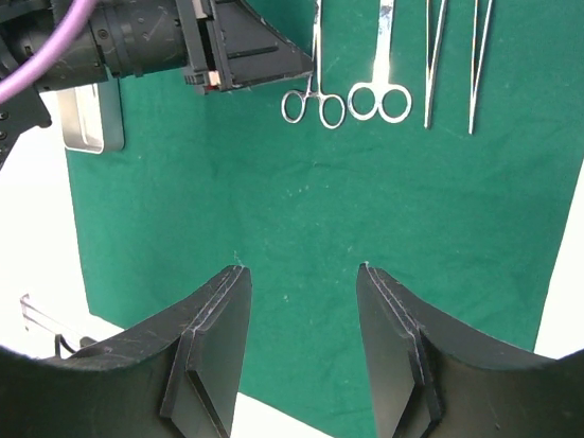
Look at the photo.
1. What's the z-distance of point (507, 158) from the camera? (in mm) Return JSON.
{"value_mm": 288}
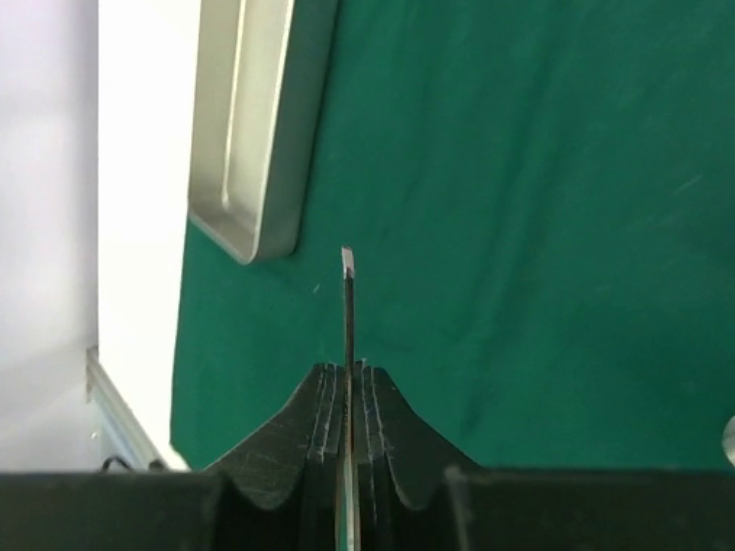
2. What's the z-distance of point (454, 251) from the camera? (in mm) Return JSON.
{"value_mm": 259}
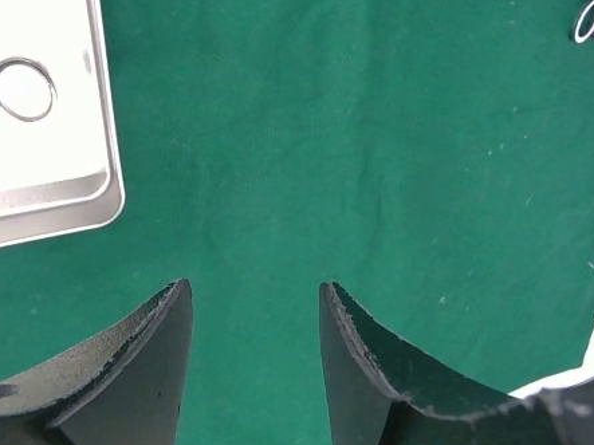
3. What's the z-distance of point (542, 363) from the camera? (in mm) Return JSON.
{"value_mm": 538}
